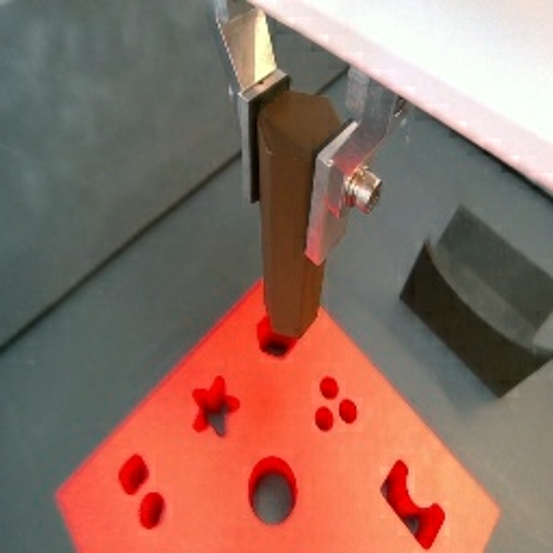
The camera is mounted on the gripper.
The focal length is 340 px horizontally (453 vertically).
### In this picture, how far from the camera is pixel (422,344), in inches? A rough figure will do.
Depth: 14 in.

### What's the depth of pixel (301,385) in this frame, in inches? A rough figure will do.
Roughly 11 in.

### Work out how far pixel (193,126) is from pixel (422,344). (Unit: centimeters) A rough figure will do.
Just about 33 cm.

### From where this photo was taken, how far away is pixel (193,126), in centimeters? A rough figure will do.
42 cm, roughly.

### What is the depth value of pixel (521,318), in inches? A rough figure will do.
Close to 14 in.

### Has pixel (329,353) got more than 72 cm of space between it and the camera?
no

